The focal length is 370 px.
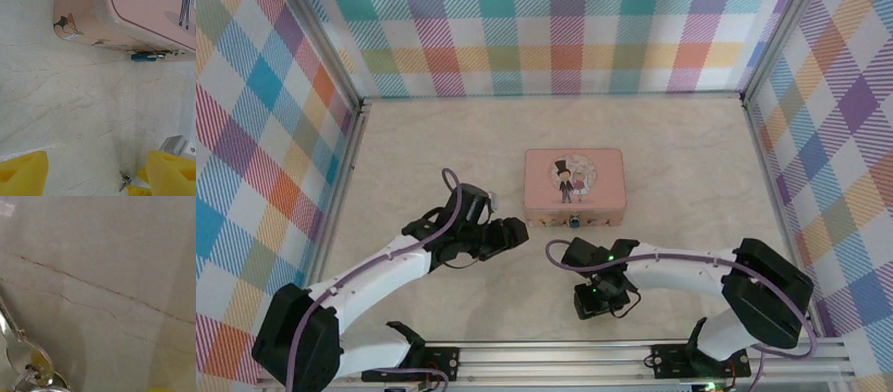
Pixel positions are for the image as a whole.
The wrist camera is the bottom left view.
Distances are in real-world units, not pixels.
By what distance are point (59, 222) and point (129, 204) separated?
0.048 feet

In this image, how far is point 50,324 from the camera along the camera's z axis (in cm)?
8.7

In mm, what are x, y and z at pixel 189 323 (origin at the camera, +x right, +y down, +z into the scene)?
(20, 6, 83)

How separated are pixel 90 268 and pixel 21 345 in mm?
27

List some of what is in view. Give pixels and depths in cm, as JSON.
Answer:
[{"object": "key", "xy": [6, 321], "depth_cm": 8.6}]

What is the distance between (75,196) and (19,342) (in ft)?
0.126

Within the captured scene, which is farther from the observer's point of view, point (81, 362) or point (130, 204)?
point (81, 362)

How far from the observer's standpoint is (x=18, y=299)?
84 mm

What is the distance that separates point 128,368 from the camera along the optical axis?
3.57 inches

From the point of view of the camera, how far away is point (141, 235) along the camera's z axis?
7.3 cm

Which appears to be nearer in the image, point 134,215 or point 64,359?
point 134,215

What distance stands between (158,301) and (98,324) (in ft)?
0.048

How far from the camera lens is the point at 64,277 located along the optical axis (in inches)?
3.14

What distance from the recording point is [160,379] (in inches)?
3.60

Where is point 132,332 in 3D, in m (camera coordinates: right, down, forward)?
(0.008, 0.009, 0.085)

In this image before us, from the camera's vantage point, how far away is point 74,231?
7.4 cm

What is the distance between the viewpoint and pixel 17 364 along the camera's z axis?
9.2 cm
